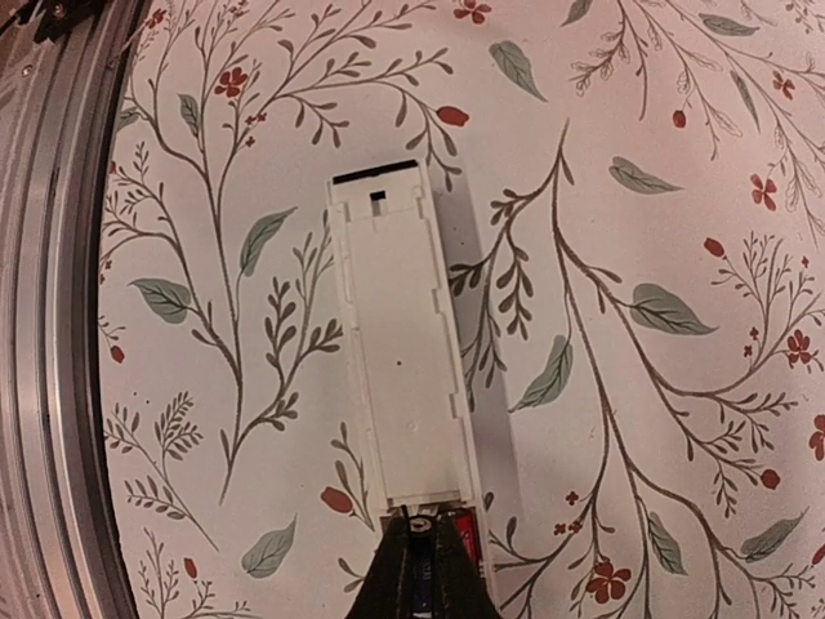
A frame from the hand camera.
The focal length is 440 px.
Question: What's the distance between the gripper's fingertips and the dark blue-black battery at (422, 529)?
Answer: 0.3 centimetres

